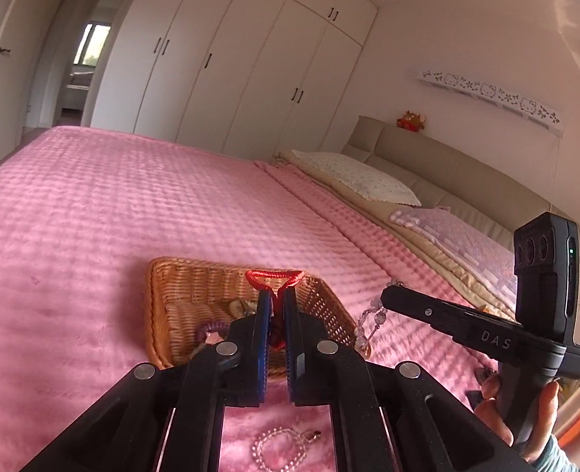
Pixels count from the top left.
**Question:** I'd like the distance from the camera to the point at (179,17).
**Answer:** 128.5 cm

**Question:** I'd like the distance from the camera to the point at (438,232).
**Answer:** 91.1 cm

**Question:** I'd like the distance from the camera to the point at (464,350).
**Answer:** 54.4 cm

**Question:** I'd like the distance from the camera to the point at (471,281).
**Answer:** 76.8 cm

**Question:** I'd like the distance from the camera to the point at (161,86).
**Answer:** 153.4 cm

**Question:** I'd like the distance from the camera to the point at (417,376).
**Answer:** 6.4 cm

